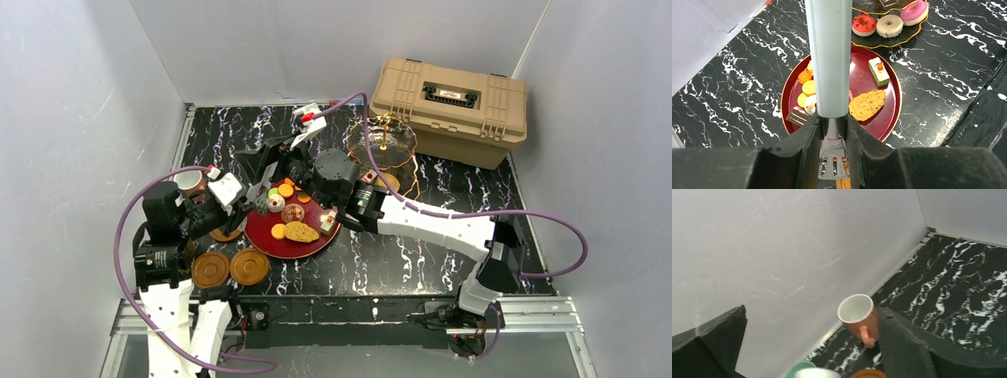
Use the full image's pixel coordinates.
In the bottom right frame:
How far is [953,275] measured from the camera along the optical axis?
65.3 cm

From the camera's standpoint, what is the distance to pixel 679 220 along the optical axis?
0.43 m

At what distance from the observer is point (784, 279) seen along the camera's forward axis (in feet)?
1.96

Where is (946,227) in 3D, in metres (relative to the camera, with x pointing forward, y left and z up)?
(0.776, -0.321, 0.169)

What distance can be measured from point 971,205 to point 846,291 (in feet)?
1.31

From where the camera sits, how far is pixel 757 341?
61.3 cm

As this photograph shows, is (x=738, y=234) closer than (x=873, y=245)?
Yes

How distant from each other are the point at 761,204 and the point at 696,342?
472 mm

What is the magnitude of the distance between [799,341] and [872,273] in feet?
0.95

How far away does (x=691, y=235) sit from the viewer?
1.484 feet

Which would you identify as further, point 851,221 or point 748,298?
point 851,221

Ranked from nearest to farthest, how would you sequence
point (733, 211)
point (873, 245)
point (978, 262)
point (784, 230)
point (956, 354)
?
point (956, 354) < point (733, 211) < point (784, 230) < point (978, 262) < point (873, 245)

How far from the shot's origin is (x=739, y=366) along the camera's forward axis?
1.988 feet

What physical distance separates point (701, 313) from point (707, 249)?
13.8cm

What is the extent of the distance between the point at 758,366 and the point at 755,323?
0.13m

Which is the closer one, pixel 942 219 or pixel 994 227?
pixel 994 227

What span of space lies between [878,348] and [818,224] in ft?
1.06

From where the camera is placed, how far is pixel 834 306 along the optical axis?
72.2cm

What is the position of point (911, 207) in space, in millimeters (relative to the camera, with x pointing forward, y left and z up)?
(779, -218, 230)

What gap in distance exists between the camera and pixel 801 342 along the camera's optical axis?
2.280ft

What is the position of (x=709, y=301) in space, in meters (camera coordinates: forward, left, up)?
(0.510, 0.273, -0.037)

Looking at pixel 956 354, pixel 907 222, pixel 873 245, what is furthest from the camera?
pixel 907 222

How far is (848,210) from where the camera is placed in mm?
642
